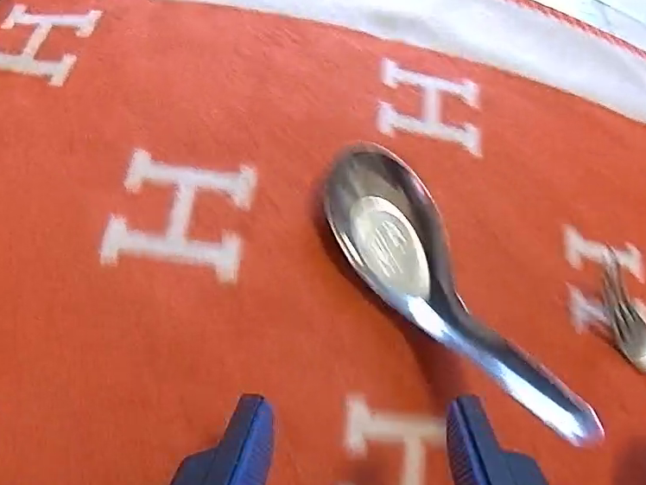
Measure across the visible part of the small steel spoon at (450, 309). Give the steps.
Actual size ≈ 10.4 cm
Edge pixels: (338, 160), (522, 405)
Size in the image = √((522 − 338)² + (405 − 160)²) = 306 px
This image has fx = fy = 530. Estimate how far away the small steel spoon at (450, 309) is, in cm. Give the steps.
Depth = focal length × actual size ÷ size in the image = 530 × 10.4 ÷ 306 = 18.0 cm
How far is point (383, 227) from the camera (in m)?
0.18
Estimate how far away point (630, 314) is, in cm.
20.7
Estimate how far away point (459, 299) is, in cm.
18.3
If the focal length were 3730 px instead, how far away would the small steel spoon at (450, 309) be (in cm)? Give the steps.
Depth = focal length × actual size ÷ size in the image = 3730 × 10.4 ÷ 306 = 126.8 cm
